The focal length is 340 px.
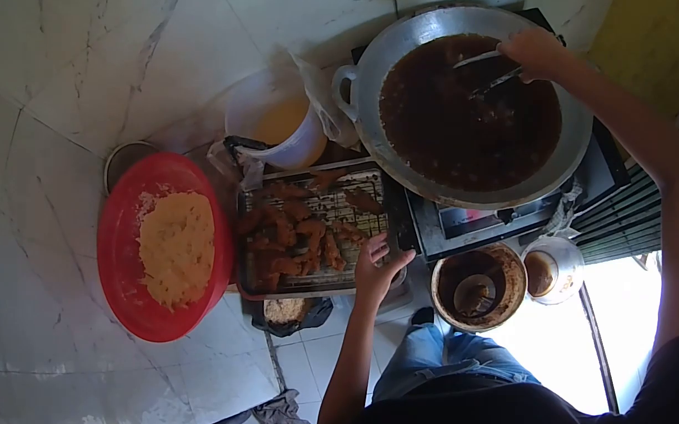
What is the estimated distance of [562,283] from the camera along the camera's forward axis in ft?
3.741

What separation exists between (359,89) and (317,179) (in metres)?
0.260

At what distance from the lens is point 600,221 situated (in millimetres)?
871

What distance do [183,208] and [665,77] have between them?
4.422ft

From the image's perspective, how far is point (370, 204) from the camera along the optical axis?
28.75 inches

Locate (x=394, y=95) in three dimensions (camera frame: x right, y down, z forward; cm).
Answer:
(9.9, -21.5, 59.9)

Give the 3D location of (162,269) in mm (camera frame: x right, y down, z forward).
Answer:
(-479, 165, 827)

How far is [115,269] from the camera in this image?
2.501ft

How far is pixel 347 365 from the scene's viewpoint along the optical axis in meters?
0.463

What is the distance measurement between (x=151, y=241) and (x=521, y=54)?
965 millimetres

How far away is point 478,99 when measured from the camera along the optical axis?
56.2 cm

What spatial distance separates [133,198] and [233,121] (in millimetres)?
383

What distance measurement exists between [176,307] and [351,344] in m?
0.553

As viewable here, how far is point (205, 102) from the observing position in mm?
759

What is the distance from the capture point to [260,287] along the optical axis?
77.4cm

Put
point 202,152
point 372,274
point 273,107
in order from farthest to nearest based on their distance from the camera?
1. point 202,152
2. point 273,107
3. point 372,274

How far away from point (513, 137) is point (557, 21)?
1.564 feet

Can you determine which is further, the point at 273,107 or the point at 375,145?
the point at 273,107

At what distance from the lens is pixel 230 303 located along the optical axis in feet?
4.359

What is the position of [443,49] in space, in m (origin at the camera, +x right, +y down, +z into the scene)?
(0.204, -0.327, 0.609)

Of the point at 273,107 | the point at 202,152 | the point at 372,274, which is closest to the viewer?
the point at 372,274

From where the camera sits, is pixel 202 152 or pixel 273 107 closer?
pixel 273 107
